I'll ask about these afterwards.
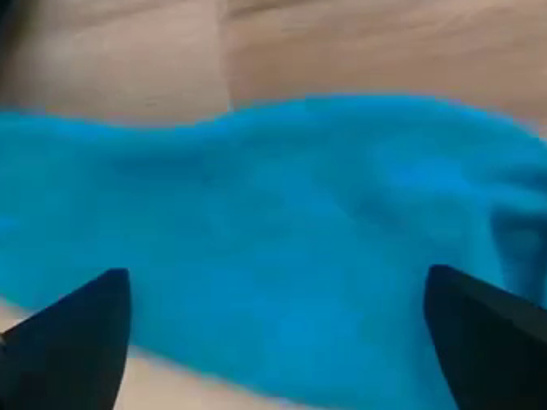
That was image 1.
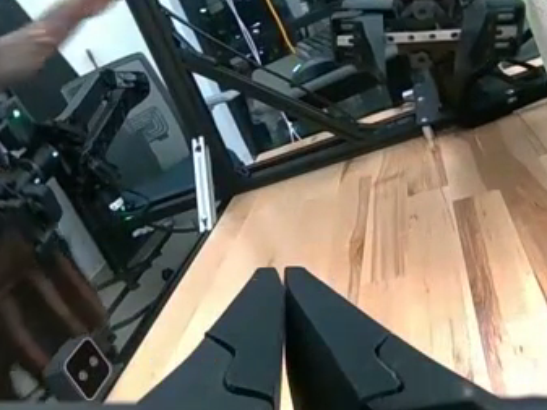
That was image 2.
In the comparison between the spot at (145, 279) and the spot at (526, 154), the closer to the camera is the spot at (526, 154).
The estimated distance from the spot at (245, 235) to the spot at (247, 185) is 7 in.
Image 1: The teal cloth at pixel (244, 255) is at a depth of 5 in.
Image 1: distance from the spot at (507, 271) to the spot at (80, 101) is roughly 4 in
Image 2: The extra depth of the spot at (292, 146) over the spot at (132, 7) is 8 in.
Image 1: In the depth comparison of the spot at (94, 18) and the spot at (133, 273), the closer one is the spot at (94, 18).
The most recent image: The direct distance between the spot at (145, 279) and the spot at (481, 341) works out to 17 in.
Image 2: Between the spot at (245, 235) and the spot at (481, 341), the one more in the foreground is the spot at (481, 341).
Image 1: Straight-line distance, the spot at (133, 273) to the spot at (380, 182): 2 in.
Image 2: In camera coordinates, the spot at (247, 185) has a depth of 32 in.
